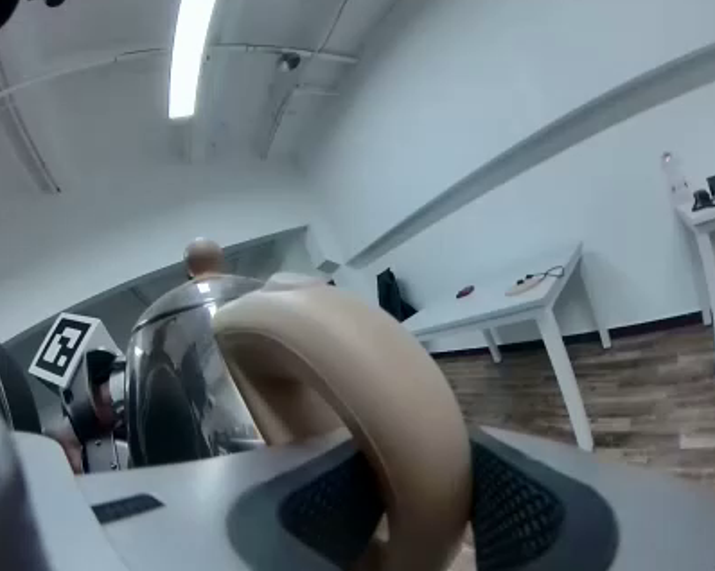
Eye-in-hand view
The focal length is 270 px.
Please report the distance between the lens and the point at (295, 153). (Unit: feet) Number only. 11
In this image, is the point at (264, 169) over 4 ft away from the camera? Yes
Please report the distance between the lens and the point at (529, 227). (Unit: feet) Number only. 5
What's the z-distance of the point at (259, 135) from the camera? (Unit: feet) Number only. 9
Out of the point at (595, 377) and the point at (448, 135), which is closer in? point at (595, 377)
